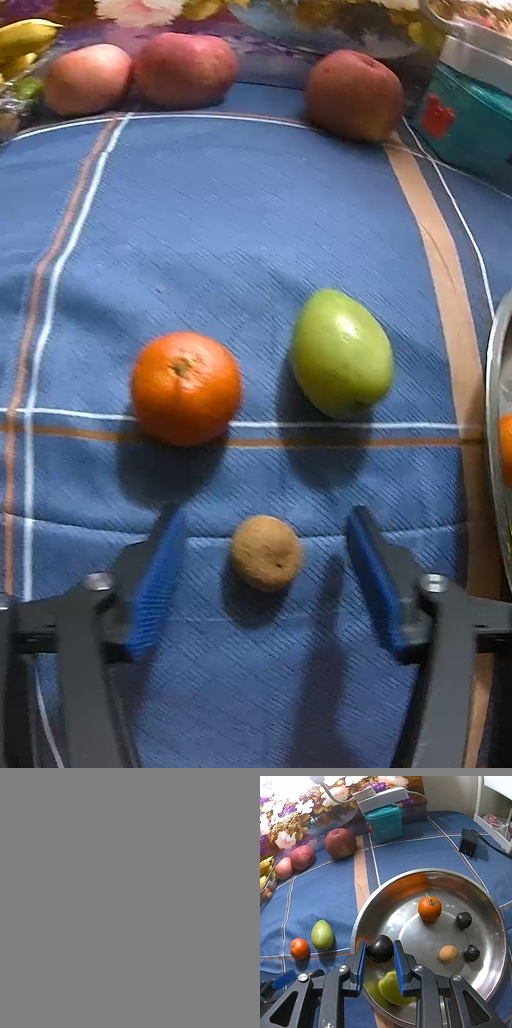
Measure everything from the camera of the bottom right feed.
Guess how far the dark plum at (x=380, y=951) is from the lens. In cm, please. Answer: 11.0 centimeters
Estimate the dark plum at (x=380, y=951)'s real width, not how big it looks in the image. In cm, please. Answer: 2.6 centimeters
